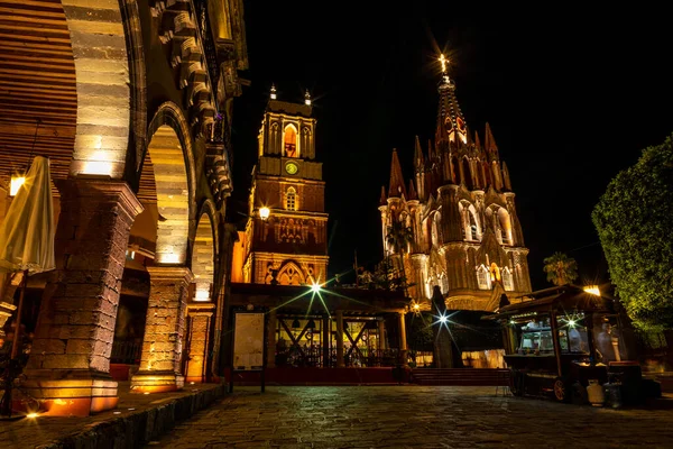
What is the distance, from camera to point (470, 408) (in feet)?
26.2

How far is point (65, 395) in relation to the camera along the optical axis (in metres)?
4.61

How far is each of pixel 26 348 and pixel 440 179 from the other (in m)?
50.8

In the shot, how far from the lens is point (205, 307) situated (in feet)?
42.1

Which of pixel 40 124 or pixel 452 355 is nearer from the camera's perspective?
pixel 40 124

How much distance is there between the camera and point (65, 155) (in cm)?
1004

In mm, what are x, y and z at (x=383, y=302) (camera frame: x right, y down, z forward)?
(2674, 4478, 22953)

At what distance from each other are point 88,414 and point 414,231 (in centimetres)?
5228

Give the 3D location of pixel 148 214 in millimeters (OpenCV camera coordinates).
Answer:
(-7494, -380, 15938)

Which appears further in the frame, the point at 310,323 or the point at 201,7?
the point at 310,323

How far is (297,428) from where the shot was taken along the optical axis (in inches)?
214

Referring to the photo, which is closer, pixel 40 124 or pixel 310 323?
pixel 40 124

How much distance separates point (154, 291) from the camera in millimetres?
8961

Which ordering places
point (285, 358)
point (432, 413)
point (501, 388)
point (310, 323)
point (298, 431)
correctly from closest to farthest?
point (298, 431)
point (432, 413)
point (501, 388)
point (285, 358)
point (310, 323)

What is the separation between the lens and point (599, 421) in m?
6.20

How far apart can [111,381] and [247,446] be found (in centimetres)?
221

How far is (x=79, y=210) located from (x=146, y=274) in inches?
489

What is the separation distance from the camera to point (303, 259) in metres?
37.3

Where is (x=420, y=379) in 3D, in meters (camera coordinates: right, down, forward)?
(4.10, 7.63, 19.62)

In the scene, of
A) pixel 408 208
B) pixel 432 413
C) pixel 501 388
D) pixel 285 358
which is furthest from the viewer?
pixel 408 208

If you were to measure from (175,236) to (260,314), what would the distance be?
2.77 m

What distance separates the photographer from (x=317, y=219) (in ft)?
128

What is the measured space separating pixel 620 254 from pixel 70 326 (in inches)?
801
